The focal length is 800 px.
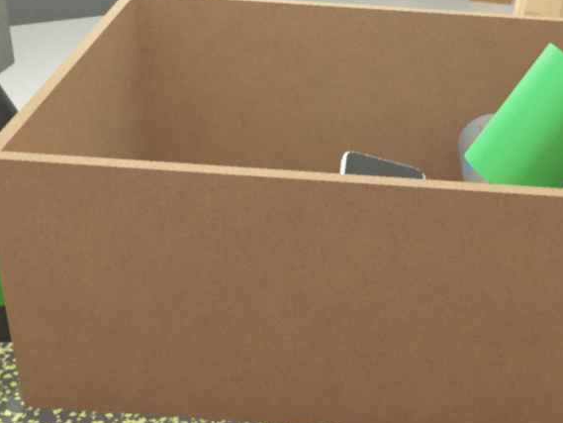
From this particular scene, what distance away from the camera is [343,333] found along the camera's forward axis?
575 millimetres

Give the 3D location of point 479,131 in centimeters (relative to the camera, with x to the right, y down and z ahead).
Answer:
(20.9, -8.5, 83.6)

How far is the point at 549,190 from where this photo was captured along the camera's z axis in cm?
51.1

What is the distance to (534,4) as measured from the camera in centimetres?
187.2

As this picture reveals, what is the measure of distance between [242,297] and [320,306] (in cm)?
5.5

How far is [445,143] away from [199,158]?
290mm

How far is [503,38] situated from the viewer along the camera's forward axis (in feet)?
2.79

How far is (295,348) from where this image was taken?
58.6 centimetres

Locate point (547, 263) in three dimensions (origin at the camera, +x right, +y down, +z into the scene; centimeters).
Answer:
(18.0, 3.5, 53.2)

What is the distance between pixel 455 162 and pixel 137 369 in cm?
48.2

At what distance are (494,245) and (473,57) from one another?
391 millimetres

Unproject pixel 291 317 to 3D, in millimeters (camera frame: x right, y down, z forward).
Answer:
(7, 76, 572)

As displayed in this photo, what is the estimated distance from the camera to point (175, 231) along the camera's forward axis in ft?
1.78

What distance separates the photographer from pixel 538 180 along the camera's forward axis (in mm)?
598

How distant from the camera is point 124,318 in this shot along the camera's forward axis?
58.4cm

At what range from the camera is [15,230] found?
1.809 feet
